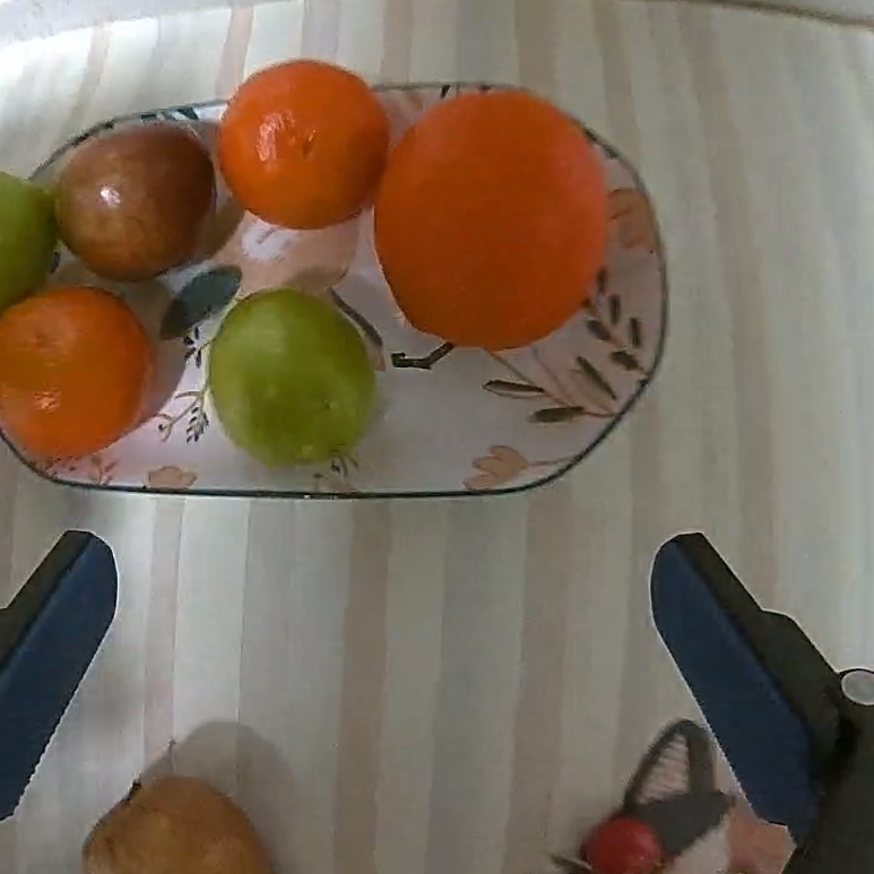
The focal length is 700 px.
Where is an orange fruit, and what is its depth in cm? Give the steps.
Location: (489, 211)
Endpoints: (490, 93), (490, 348)
Apparent size = 348 - 93 = 255 px
Real size ≈ 7.8 cm
Depth = focal length × real size / apparent size = 700 × 7.8 / 255 = 21.4 cm
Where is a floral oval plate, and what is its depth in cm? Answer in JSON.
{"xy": [464, 422], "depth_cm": 24.6}
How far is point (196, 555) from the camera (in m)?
0.254
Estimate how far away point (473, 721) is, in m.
0.225
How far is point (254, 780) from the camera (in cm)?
22.7
